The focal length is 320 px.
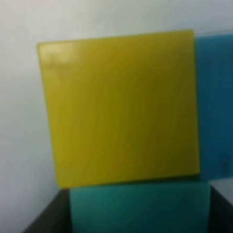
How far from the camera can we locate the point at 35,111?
0.133 metres

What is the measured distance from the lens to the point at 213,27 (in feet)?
0.453

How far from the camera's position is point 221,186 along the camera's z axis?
13.9cm

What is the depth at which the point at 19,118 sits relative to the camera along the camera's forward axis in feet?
0.436

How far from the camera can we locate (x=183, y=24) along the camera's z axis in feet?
0.448

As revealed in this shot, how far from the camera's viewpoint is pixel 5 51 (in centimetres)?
13.0

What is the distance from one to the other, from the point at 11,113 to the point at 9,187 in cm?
3.2

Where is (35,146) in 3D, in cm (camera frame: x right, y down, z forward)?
(-3.4, 1.3, 13.5)

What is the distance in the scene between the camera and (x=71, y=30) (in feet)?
0.436

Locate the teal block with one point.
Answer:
(139,213)

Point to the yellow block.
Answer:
(120, 107)

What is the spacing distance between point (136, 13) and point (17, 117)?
0.066m

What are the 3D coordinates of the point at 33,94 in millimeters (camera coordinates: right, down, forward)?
(-34, -9, 132)

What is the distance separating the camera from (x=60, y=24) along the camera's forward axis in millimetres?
132
